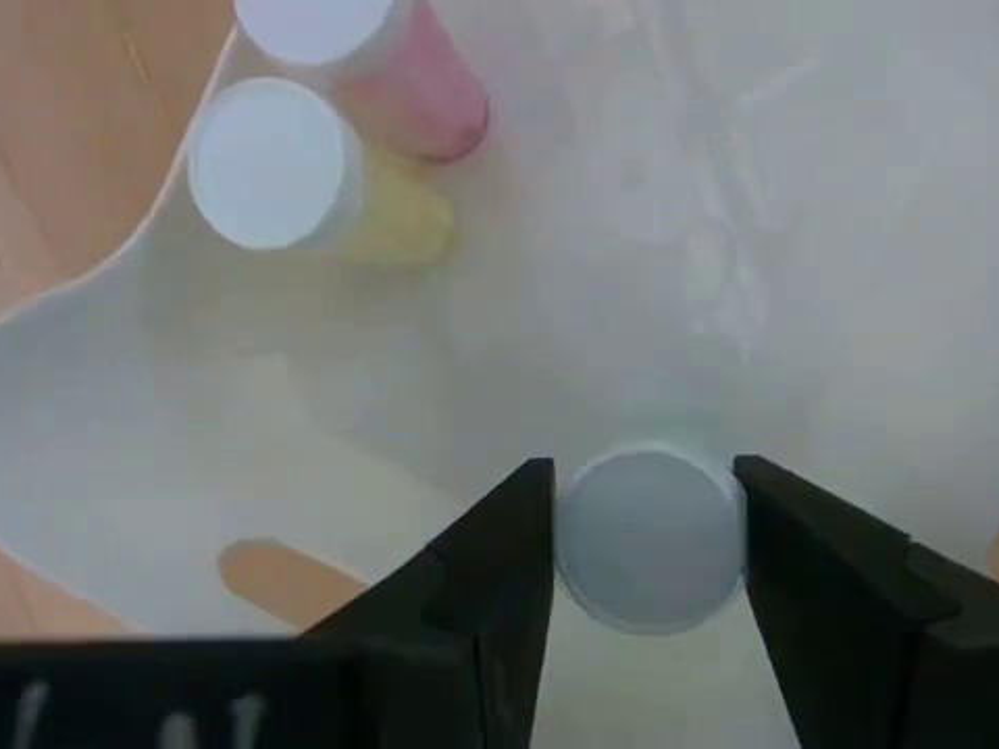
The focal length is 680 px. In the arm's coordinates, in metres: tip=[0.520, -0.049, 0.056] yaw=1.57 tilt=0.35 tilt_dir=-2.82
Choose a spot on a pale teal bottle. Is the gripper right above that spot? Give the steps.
Pale teal bottle: pixel (644, 539)
Going straight down, the gripper lands at: (652, 490)
Gap right in the image ≈ -0.001 m
Gap up in the image ≈ -0.003 m
Image right, in the arm's axes = (cos(yaw), sin(yaw)) = (cos(1.57), sin(1.57)) = (0.001, 1.000)
Image up, in the arm's axes = (-sin(yaw), cos(yaw)) = (-1.000, 0.001)
Move = gap right × image right + gap up × image up = -0.001 × (0.001, 1.000) + (-0.003) × (-1.000, 0.001) = (0.003, -0.001) m
New position = tip + move = (0.520, -0.049) + (0.003, -0.001) = (0.523, -0.050) m
Distance to move = √(0.003² + (-0.001)²) = 0.003 m
Lined up (within 0.02 m)? 0.003 < 0.02, so yes
